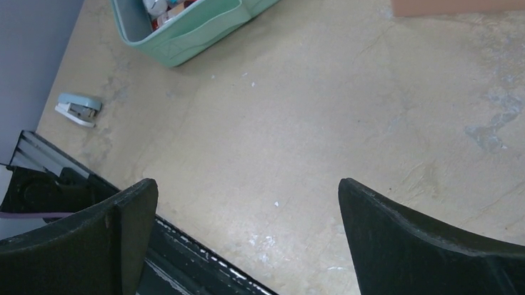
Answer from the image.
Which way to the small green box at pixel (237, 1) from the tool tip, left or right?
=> I'm going with left.
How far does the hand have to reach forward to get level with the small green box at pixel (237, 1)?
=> 12.5 in in the pointing direction.
